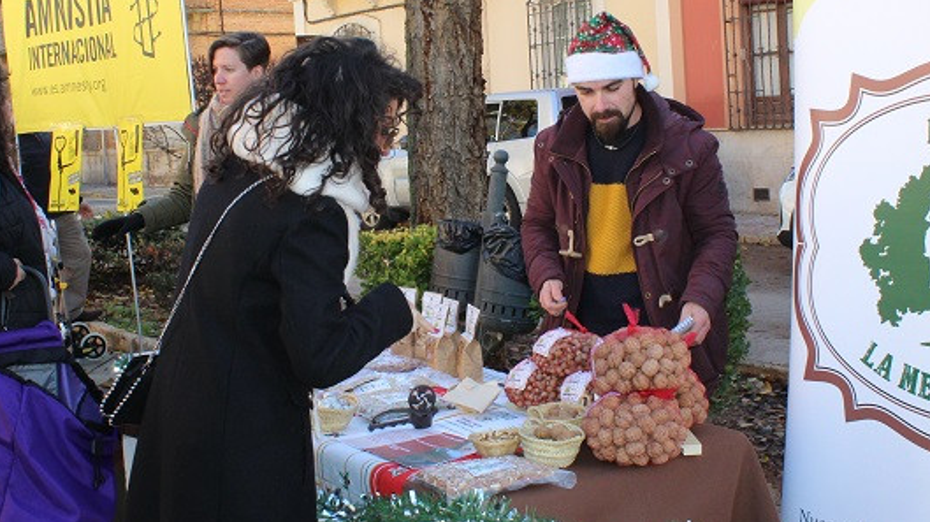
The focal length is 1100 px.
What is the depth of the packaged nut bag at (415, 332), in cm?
347.3
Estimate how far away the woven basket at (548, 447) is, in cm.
235.9
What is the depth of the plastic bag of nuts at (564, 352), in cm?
276.2
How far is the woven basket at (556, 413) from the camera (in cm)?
256.6
